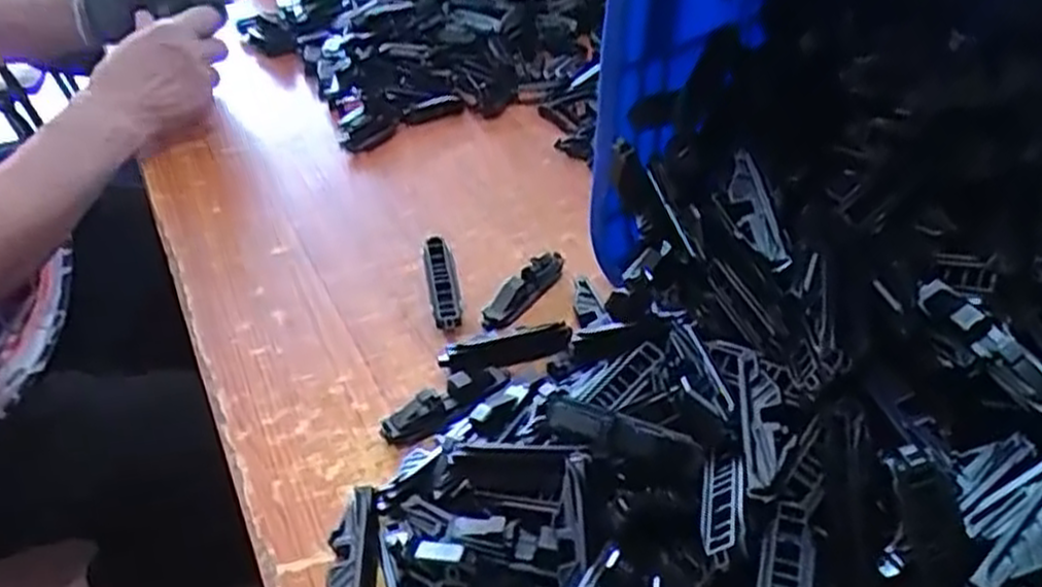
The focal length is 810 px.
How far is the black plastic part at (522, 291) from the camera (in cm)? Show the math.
Edges: (483, 329), (560, 254)
Physical size ≈ 7.1 cm
Size in pixels = √((560 - 483)² + (329 - 254)²) = 107 px
Distance = focal length × physical size / size in pixels = 810 × 7.1 / 107 = 53.7 cm
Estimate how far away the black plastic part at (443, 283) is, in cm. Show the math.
Edges: (435, 235), (449, 331)
Physical size ≈ 6.3 cm
Size in pixels = √((449 - 435)² + (331 - 235)²) = 97 px
Distance = focal length × physical size / size in pixels = 810 × 6.3 / 97 = 52.6 cm
